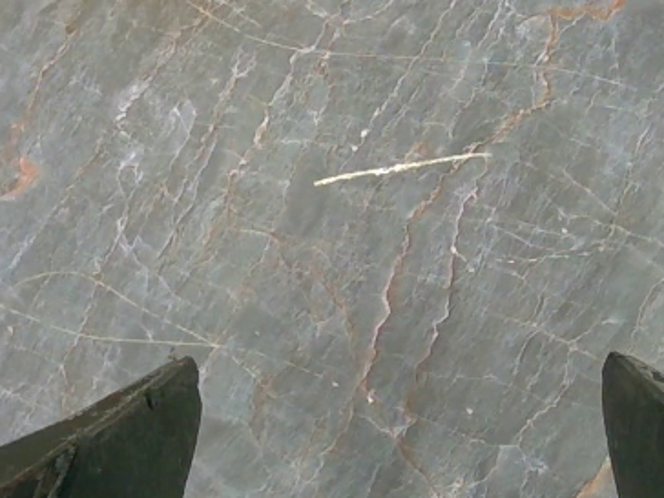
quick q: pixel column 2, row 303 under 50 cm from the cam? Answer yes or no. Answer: yes
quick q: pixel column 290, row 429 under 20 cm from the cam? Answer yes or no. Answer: no
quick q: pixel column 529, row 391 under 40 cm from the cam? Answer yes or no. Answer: yes
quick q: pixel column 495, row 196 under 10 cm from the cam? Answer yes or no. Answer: no
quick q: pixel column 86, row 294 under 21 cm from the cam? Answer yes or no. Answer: no
